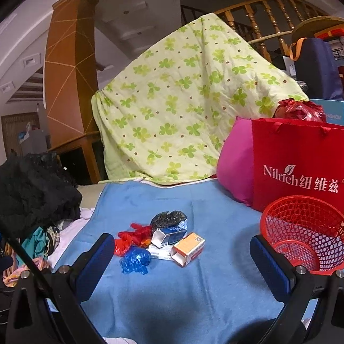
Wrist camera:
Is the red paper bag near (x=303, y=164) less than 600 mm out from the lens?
yes
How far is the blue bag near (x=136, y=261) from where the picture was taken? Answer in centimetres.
The distance between the lens and the blue bag near (x=136, y=261) is 36.6 cm.
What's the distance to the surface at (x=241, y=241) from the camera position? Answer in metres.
The camera sees the surface at (x=241, y=241) at a depth of 0.412 m.
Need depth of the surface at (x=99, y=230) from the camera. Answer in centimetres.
In this image, the depth of the surface at (x=99, y=230) is roughly 62.0 cm.
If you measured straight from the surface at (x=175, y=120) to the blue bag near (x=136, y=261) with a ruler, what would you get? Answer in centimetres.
The distance of the surface at (x=175, y=120) from the blue bag near (x=136, y=261) is about 100.1 cm.
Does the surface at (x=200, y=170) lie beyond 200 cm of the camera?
no
